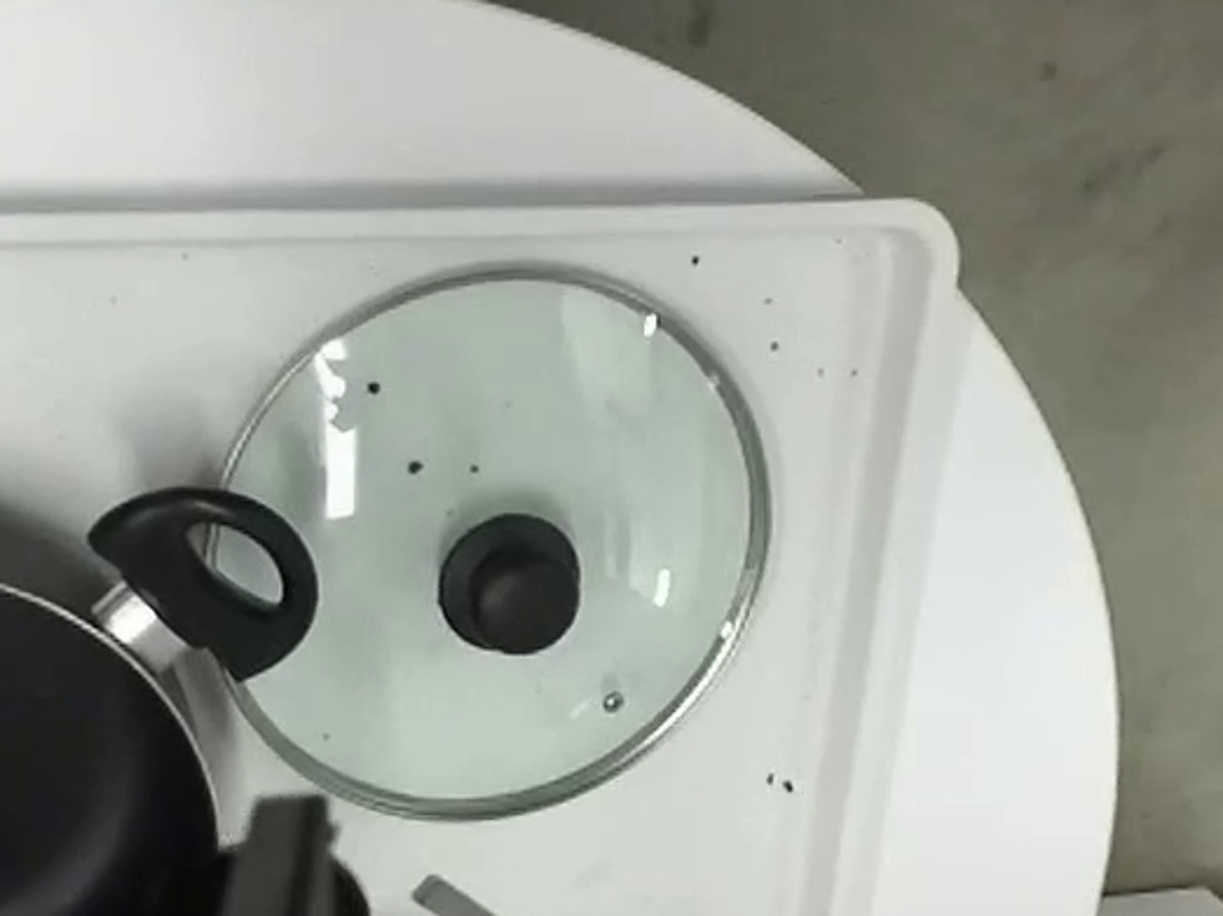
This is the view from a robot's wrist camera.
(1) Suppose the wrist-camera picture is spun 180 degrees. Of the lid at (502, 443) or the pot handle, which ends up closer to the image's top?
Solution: the pot handle
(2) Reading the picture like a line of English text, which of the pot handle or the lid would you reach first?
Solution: the pot handle
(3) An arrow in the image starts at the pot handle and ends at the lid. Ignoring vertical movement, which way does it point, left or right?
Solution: right
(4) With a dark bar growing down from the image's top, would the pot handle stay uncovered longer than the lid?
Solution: yes
